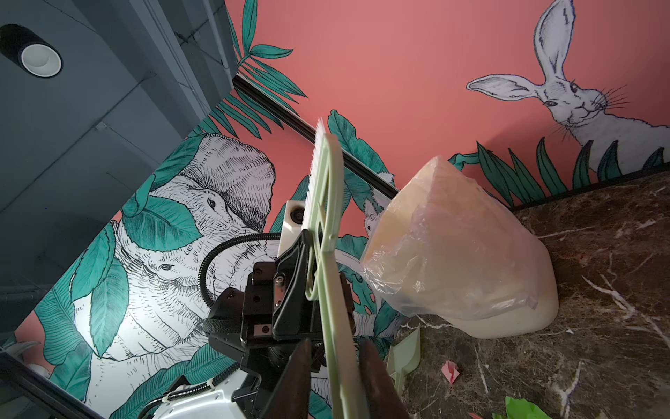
Compared with the spot at (x=608, y=144), the spot at (x=256, y=222) is farther from the lens by 40.6cm.
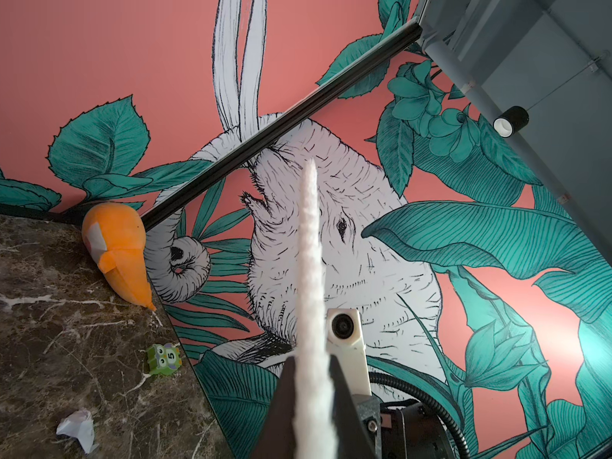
Compared with the spot at (x=194, y=78), the spot at (x=479, y=303) is farther from the lens by 14.3cm.
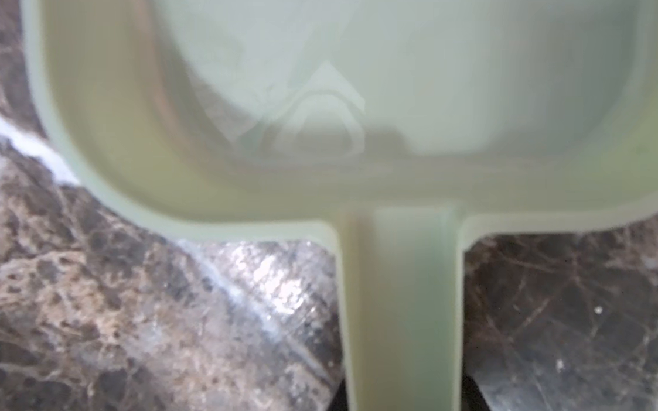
Compared with the spot at (x=582, y=50), the spot at (x=33, y=218) is farther from the lens by 3.7cm.
